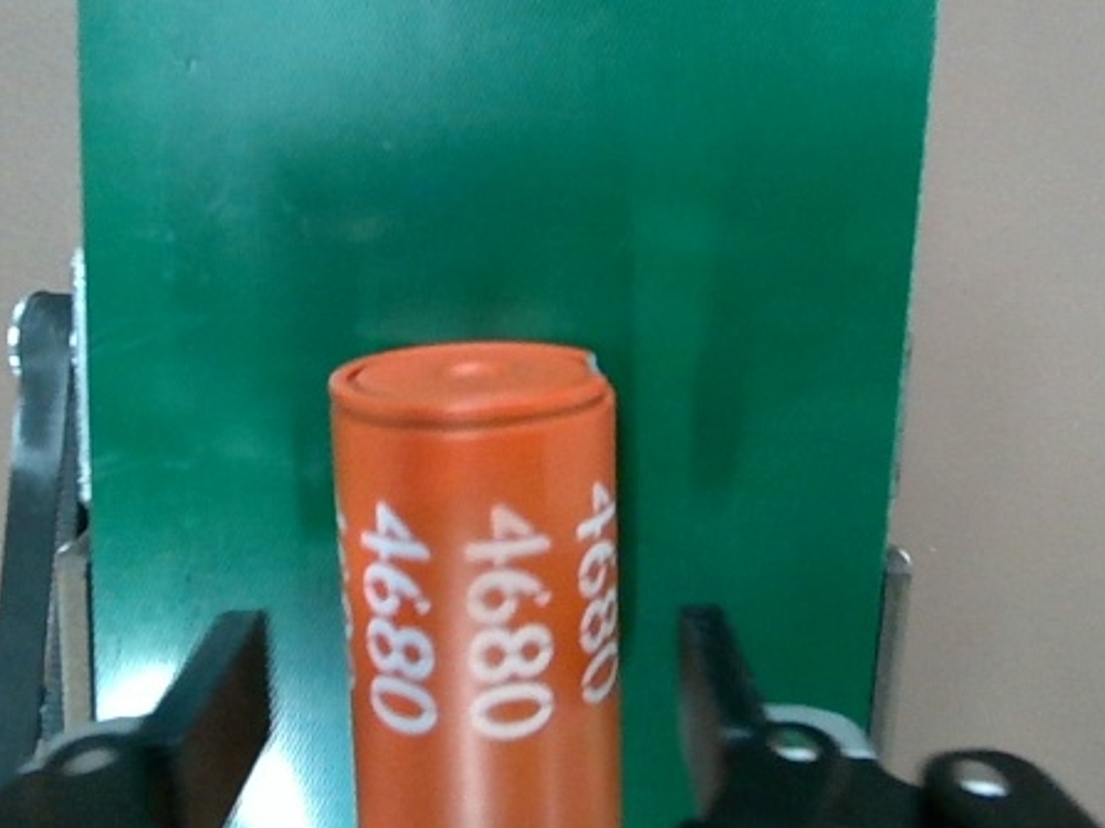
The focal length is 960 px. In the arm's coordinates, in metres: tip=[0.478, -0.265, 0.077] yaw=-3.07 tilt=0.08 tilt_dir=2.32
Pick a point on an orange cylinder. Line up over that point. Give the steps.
Orange cylinder: at (473, 601)
Where the gripper would land: (476, 649)
Gap right in the image: about 0.001 m
Gap up in the image: about 0.021 m
Image right, in the arm's axes = (cos(yaw), sin(yaw)) = (cos(-3.07), sin(-3.07)) = (-0.997, -0.072)
Image up, in the arm's axes = (-sin(yaw), cos(yaw)) = (0.072, -0.997)
Move = gap right * image right + gap up * image up = 0.001 * (-0.997, -0.072) + 0.021 * (0.072, -0.997) = (0.001, -0.021) m
New position = tip + move = (0.478, -0.265) + (0.001, -0.021) = (0.479, -0.286) m
Distance to move = sqrt(0.001^2 + (-0.021)^2) = 0.021 m
Already lined up (within 0.02 m)? 0.021 >= 0.02, so no
